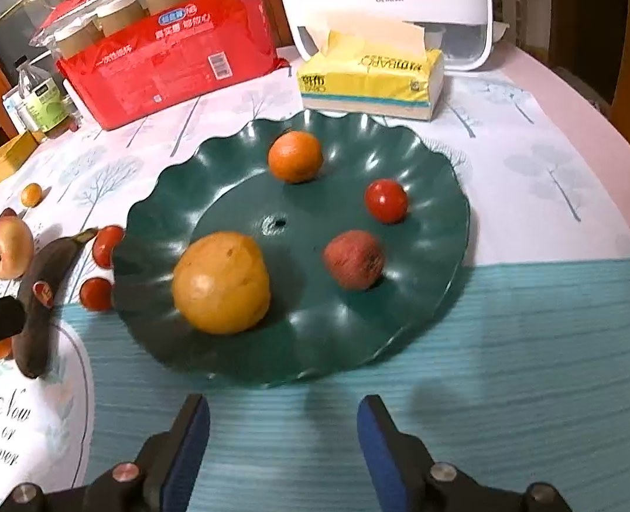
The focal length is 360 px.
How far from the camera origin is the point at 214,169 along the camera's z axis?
11.71 inches

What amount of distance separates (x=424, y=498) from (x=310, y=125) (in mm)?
291

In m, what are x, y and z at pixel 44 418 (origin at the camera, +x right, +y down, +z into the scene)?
(-0.191, 0.109, 0.180)

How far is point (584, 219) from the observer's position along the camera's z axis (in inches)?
8.58

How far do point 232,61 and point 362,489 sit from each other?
496 mm

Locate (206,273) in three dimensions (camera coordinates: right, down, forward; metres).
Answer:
(-0.053, 0.008, 0.169)

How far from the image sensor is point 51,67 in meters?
0.486

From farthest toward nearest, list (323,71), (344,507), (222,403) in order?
(323,71)
(222,403)
(344,507)

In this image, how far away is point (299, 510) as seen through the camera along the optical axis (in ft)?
0.440

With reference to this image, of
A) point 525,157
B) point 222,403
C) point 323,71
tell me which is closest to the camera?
point 222,403

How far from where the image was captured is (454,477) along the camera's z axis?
6.7 centimetres

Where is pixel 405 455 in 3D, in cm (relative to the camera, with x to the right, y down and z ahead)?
(2.4, 4.9, 7.7)

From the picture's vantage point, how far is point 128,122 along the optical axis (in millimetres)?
464

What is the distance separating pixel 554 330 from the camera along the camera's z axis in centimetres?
17.0

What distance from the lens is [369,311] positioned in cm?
18.8

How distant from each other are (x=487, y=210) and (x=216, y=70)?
1.290ft

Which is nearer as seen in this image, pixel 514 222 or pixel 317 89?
pixel 514 222

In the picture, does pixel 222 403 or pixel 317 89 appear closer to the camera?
pixel 222 403

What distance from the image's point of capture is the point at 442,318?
18.8 cm

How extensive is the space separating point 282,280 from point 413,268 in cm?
7.7

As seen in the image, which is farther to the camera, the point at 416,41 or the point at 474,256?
the point at 416,41

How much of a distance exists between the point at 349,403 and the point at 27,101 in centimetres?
76.1

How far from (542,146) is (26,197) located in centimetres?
60.8
